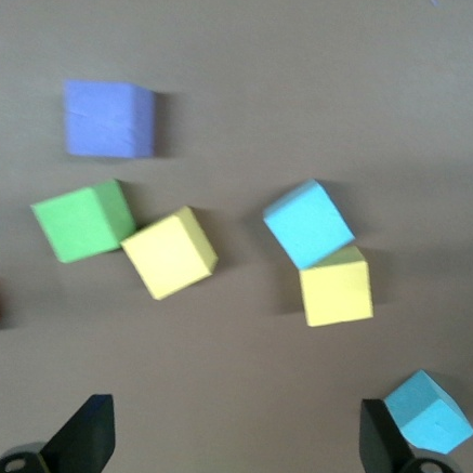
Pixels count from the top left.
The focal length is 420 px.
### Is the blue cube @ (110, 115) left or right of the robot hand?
left

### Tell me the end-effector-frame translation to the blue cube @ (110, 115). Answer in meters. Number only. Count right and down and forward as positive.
-0.121, -0.169, 0.208

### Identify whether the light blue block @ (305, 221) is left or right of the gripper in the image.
right

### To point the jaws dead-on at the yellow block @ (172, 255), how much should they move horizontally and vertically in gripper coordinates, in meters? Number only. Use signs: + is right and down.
-0.076, -0.047

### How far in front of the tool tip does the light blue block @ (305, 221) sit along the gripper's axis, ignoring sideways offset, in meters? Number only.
0.224

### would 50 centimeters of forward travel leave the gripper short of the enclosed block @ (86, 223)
Nope

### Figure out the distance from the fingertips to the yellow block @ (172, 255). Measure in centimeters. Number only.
24.9

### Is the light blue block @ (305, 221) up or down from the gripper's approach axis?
up

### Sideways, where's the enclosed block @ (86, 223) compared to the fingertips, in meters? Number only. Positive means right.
-0.154

